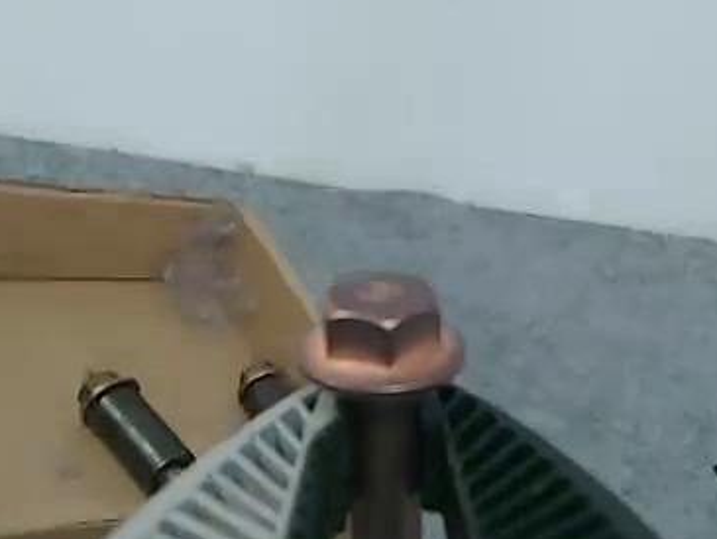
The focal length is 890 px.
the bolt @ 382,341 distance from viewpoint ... 11.0 centimetres
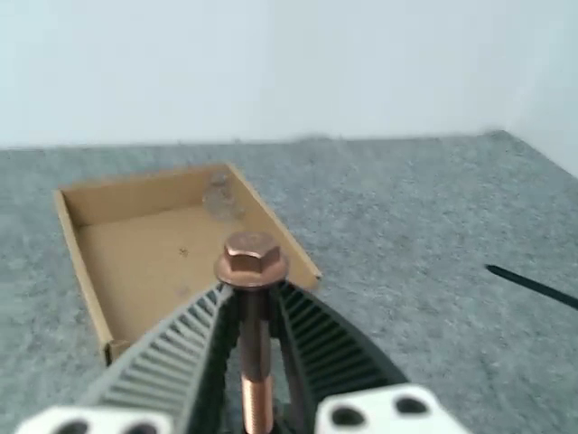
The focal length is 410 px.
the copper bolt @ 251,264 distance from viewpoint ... 12.1 centimetres
